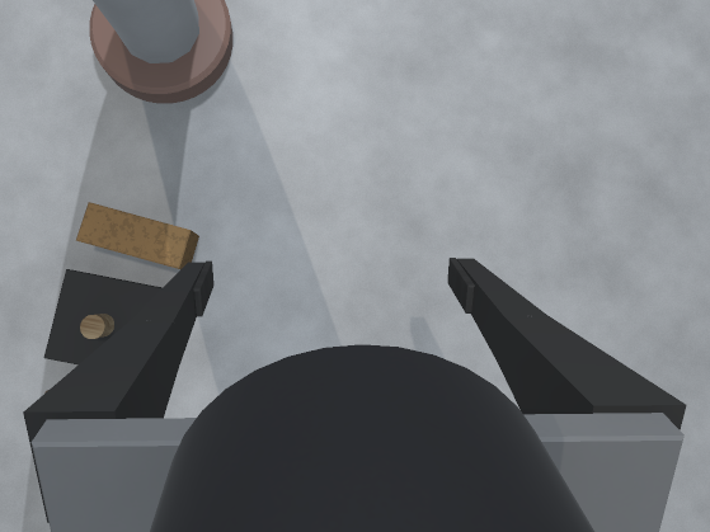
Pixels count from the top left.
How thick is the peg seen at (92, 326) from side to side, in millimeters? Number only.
14

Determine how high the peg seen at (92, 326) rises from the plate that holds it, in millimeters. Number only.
18

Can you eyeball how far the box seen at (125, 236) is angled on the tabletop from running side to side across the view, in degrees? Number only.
15

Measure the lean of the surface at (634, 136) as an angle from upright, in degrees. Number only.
90

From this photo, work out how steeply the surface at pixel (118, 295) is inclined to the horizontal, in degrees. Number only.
0

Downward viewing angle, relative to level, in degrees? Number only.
82

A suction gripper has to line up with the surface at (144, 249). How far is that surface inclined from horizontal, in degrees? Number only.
0

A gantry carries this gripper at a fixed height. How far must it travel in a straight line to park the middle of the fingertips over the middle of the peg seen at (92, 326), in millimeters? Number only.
127

